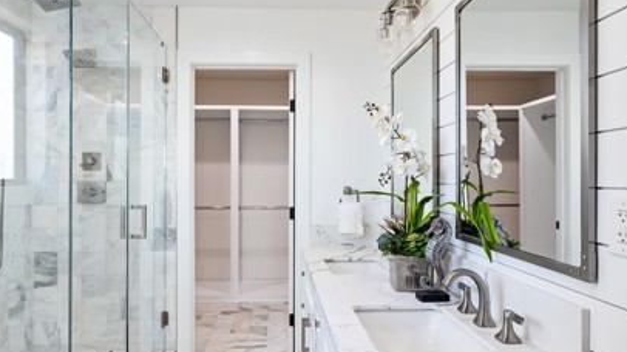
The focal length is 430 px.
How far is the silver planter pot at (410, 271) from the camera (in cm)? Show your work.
Edge pixels: (388, 272), (429, 272)
Real size ≈ 16.8 cm
Apparent size = 429 - 388 = 41 px
Depth = focal length * real size / apparent size = 430 * 16.8 / 41 = 176.2 cm
